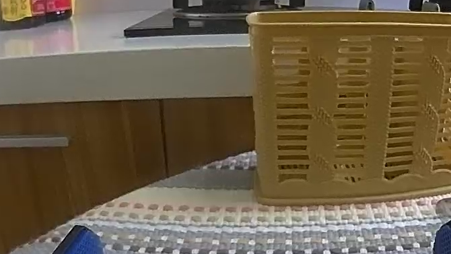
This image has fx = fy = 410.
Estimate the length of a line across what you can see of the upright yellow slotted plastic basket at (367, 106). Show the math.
Real size ≈ 16.2 cm
Edges: (366, 10), (373, 201)
Apparent size = √((373 - 366)² + (201 - 10)²) = 191 px
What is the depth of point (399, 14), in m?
0.341
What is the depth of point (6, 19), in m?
0.649
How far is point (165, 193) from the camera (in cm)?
34.5
